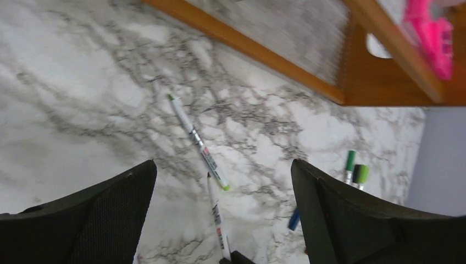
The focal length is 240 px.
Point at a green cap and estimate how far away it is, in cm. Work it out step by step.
Location: (351, 153)
Edge pixels: (349, 170), (352, 150)
Size in the image = √((352 − 349)² + (170 − 150)²) = 20 px
Actual size ≈ 4.3 cm
Depth = focal length × actual size ÷ size in the image = 240 × 4.3 ÷ 20 = 51.6 cm
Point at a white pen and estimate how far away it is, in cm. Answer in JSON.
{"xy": [188, 126], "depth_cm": 26.6}
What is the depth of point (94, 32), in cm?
20.3
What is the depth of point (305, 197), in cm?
12.0
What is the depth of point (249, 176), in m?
0.329
